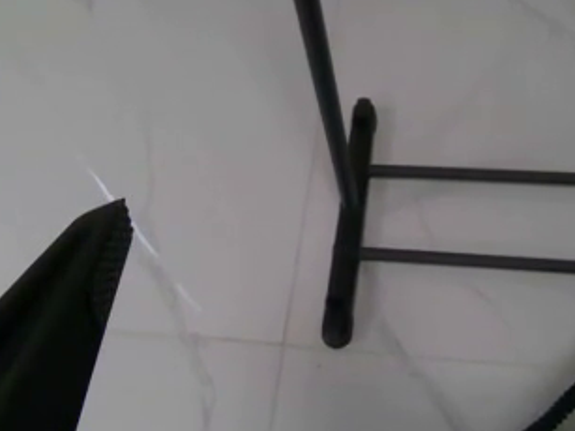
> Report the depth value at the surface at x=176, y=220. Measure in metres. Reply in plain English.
That's 0.97m.
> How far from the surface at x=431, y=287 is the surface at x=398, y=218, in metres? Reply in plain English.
Somewhere around 0.12m.
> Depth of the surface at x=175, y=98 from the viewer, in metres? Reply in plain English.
1.09m from the camera.
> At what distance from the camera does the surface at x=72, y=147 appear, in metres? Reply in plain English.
The camera is 1.08m from the surface at x=72, y=147.
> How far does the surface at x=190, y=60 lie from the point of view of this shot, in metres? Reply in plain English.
The depth is 1.12m.
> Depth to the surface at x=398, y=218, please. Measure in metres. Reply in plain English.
I'd say 0.90m.
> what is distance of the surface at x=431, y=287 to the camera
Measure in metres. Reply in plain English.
Close to 0.84m.
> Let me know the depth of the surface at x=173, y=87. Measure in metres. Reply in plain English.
It's about 1.10m away.
